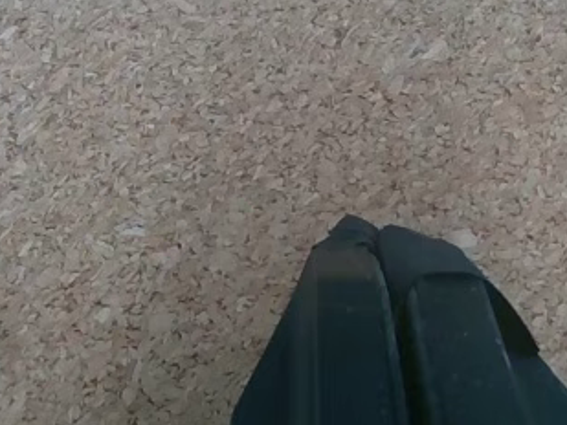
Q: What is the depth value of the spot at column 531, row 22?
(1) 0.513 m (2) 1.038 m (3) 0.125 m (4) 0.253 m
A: (3) 0.125 m
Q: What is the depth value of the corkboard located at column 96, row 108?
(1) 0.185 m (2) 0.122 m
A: (2) 0.122 m
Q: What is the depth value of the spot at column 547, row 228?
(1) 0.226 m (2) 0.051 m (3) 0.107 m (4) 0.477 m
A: (3) 0.107 m
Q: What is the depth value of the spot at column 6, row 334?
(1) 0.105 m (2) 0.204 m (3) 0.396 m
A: (1) 0.105 m
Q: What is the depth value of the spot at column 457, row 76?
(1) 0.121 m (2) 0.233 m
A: (1) 0.121 m
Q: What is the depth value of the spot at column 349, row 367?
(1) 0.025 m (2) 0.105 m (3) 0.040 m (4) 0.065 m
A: (4) 0.065 m
